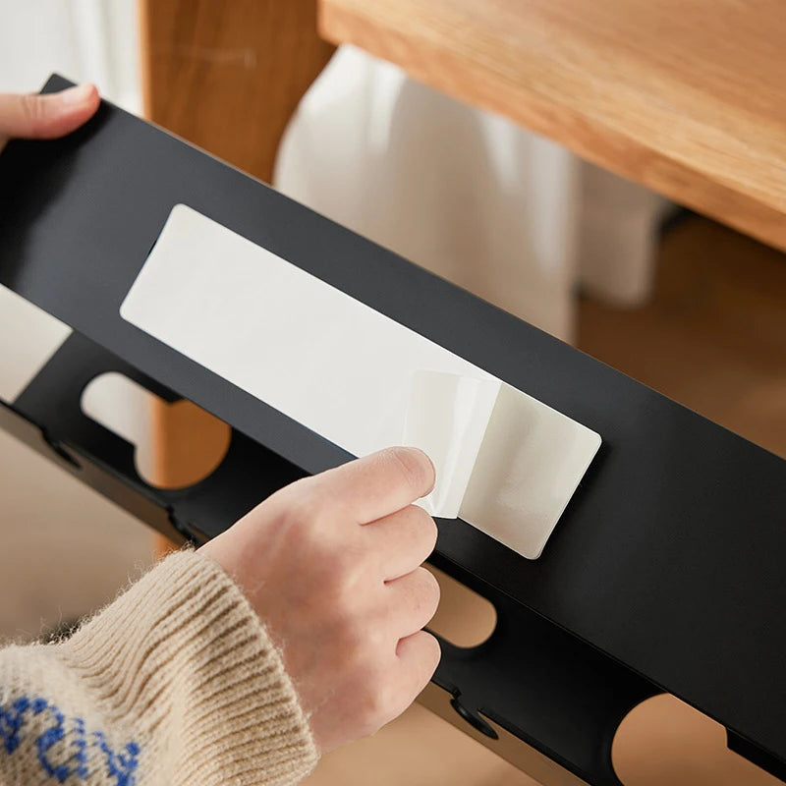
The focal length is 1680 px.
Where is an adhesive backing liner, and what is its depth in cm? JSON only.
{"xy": [360, 377], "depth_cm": 52.2}
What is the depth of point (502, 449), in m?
0.508
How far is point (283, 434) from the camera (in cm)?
52.7
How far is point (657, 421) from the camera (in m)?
0.502
